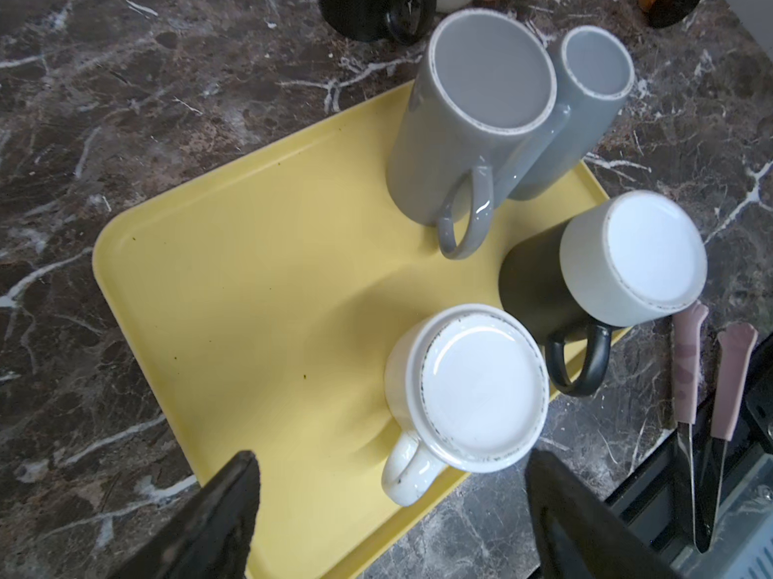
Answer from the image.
Operator: To get the yellow tray at [267, 275] out of the picture by the longest sideways route, do I slide it right or left?
Robot: right
Operator: Should the camera swing right or left to carry the yellow tray at [267, 275] away from the centre of the view?
Robot: right
Operator: If the camera were focused on the black mug at [369, 13], would switching to the white mug at [465, 370] mean focusing farther away?
Robot: no
Operator: With one ping from a sonar on the camera, would it pick up the echo off the black mug at [369, 13] before the one off the white mug at [465, 370]?
Robot: no
